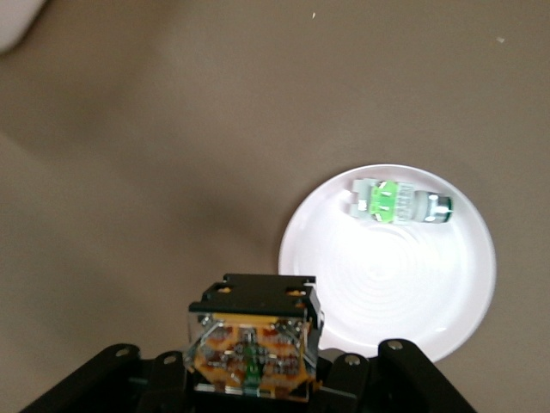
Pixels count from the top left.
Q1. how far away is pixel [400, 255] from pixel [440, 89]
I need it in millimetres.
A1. 155mm

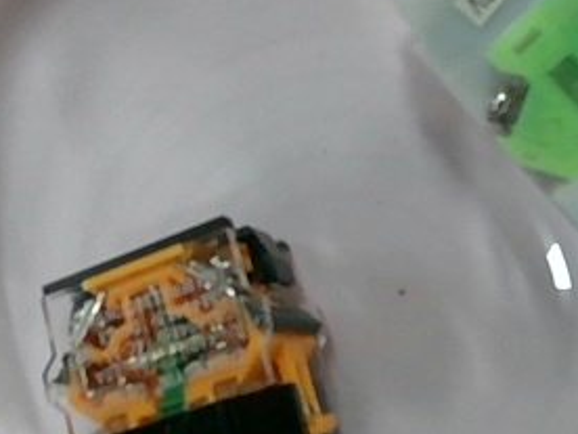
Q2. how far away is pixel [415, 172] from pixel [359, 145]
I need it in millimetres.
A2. 10mm

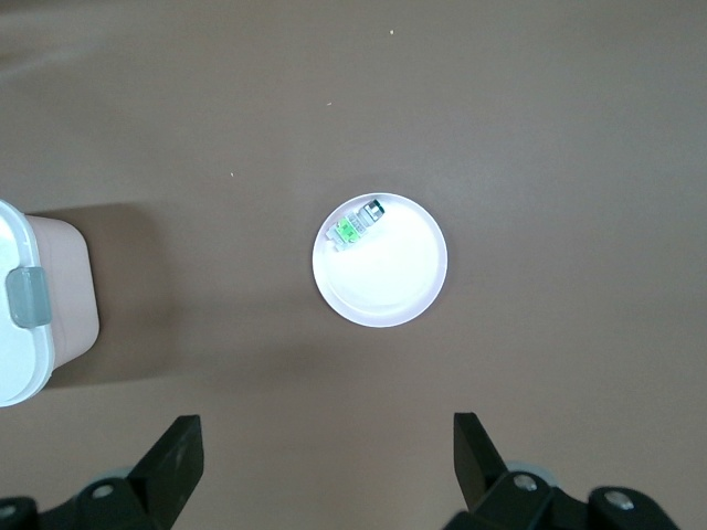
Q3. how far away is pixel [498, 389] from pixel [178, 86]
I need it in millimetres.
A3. 624mm

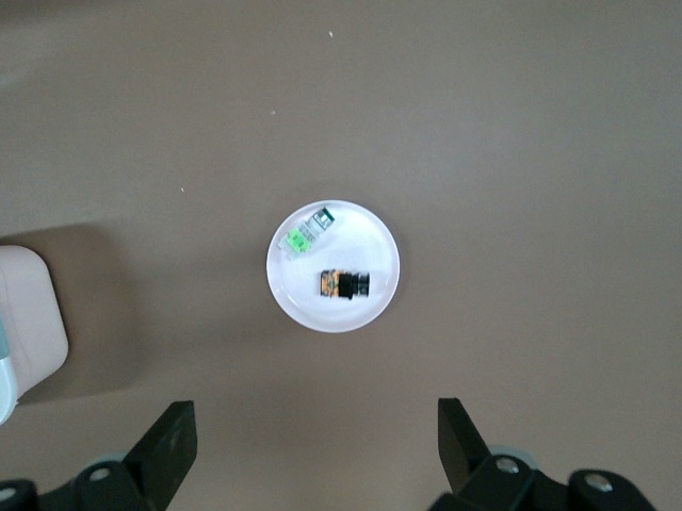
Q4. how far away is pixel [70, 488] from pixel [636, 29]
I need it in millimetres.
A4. 717mm

